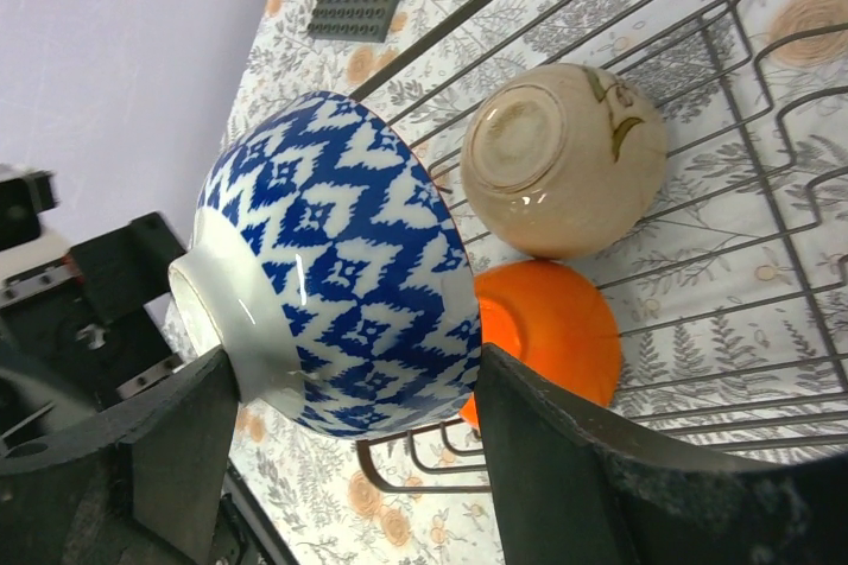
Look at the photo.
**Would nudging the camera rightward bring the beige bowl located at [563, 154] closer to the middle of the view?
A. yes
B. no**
A. yes

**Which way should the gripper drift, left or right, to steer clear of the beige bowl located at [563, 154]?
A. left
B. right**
A. left

